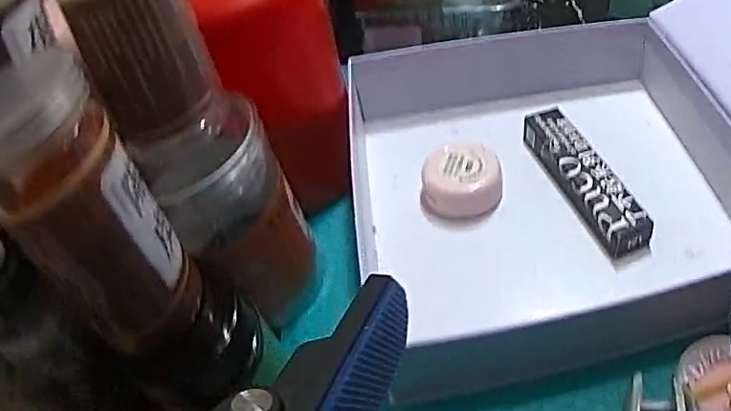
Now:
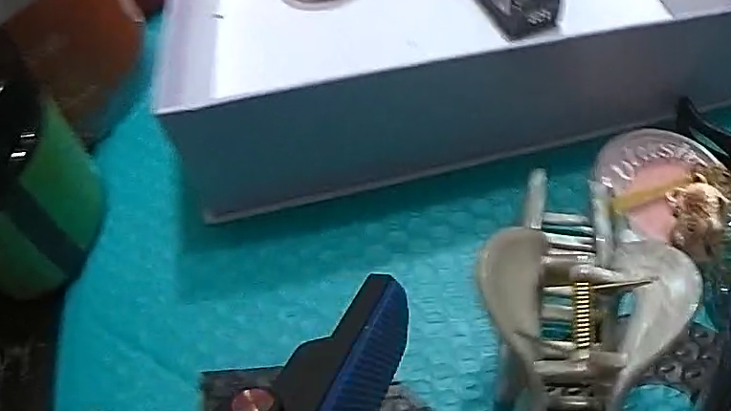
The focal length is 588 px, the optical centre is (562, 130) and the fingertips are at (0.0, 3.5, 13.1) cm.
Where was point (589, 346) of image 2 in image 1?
out of view
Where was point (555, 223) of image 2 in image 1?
[649, 408]
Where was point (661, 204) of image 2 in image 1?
[723, 392]
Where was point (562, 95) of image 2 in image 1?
[653, 317]
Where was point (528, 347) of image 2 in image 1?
out of view
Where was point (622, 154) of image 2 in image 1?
[697, 356]
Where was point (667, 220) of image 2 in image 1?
[726, 405]
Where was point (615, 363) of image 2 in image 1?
out of view
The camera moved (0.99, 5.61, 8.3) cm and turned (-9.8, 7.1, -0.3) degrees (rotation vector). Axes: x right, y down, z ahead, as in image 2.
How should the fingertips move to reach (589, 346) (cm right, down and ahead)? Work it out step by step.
Same point in image 1: out of view, so can't triangulate
Depth by eye ~ 12.9 cm
Right of the camera ~ 0.6 cm
Down from the camera ~ 5.0 cm
From the fingertips = (right, down, depth) - fingertips = (0.6, 5.0, 12.9) - (0.0, 3.5, 13.1) = (0.6, 1.5, -0.2) cm
If I closed now, would that point be between the fingertips? maybe
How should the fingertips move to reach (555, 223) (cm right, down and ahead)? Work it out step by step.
Same point in image 1: (649, 408)
Lens distortion: too large to triangulate
Depth by eye ~ 19.4 cm
Right of the camera = (x - centre x) * depth / focal length = (555 - 562) * 19.4 / 588 = -0.2 cm
Down from the camera = (y - centre y) * depth / focal length = (223 - 130) * 19.4 / 588 = 3.1 cm
From the fingertips = (right, down, depth) - fingertips = (-0.2, 3.1, 19.4) - (0.0, 3.5, 13.1) = (-0.2, -0.4, 6.3) cm
If I closed now, would that point be between the fingertips? no
